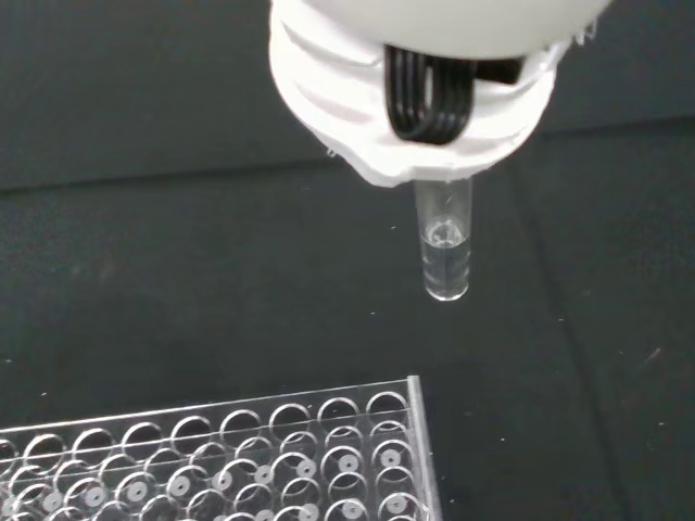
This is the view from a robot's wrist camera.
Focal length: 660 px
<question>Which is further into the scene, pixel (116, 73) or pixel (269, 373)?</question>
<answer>pixel (116, 73)</answer>
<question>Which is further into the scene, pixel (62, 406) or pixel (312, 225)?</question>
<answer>pixel (312, 225)</answer>
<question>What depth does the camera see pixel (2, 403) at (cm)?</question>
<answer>40.1 centimetres</answer>
